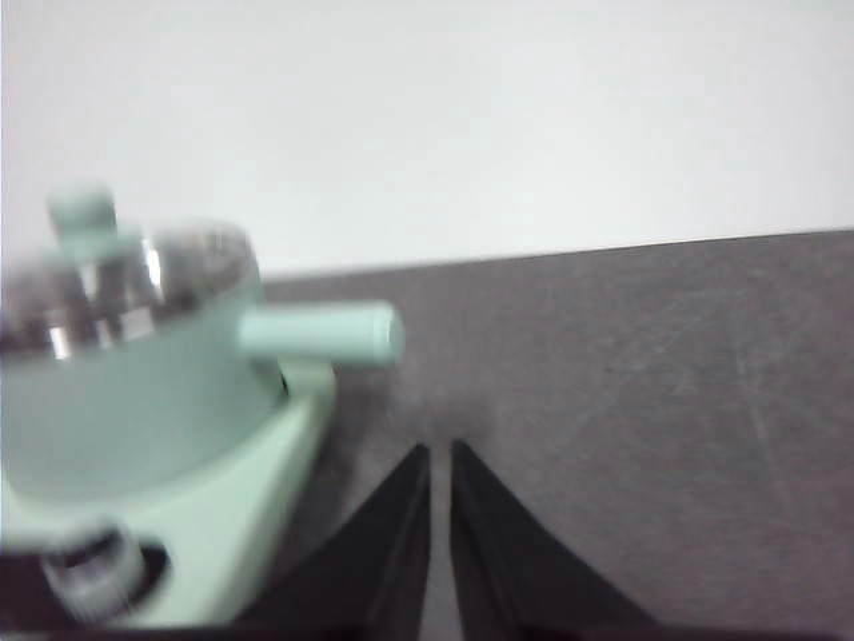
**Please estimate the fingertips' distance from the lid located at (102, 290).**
~27.3 centimeters

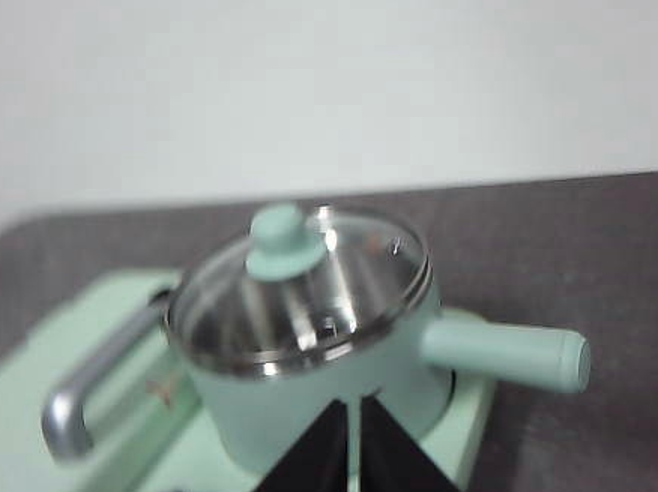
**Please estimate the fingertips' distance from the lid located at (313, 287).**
~26.5 centimeters

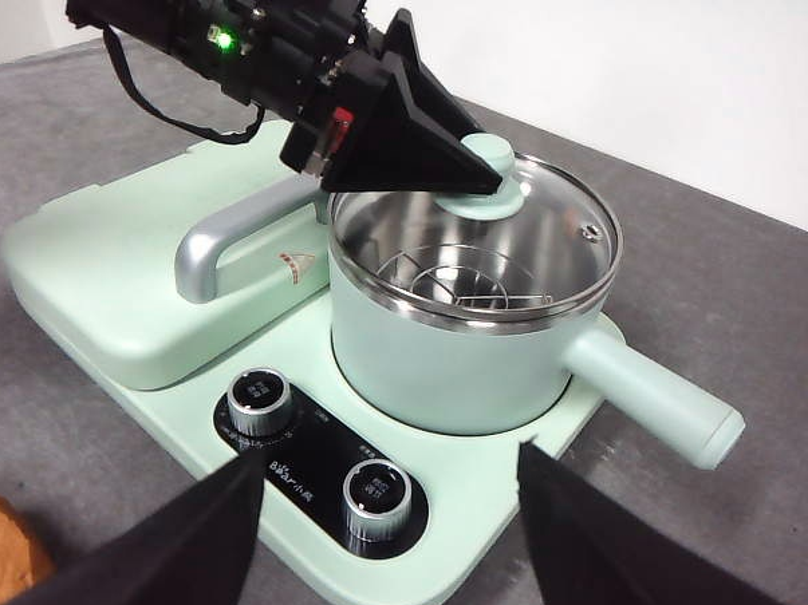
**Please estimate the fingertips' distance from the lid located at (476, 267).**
~26.1 centimeters

